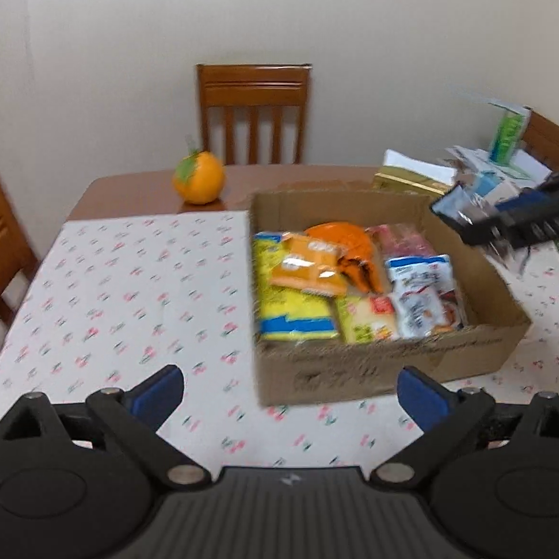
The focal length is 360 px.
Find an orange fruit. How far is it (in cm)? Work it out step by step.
Position in the image: (200, 177)
Edges: (178, 194), (221, 163)
Size in the image = √((221 − 178)² + (194 − 163)²) = 53 px
True size ≈ 7.9 cm
Depth = focal length × true size ÷ size in the image = 360 × 7.9 ÷ 53 = 53.7 cm
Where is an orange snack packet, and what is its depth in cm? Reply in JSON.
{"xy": [309, 267], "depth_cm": 34.1}
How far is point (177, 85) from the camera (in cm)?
105.2
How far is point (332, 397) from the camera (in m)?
0.289
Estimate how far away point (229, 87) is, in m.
1.033
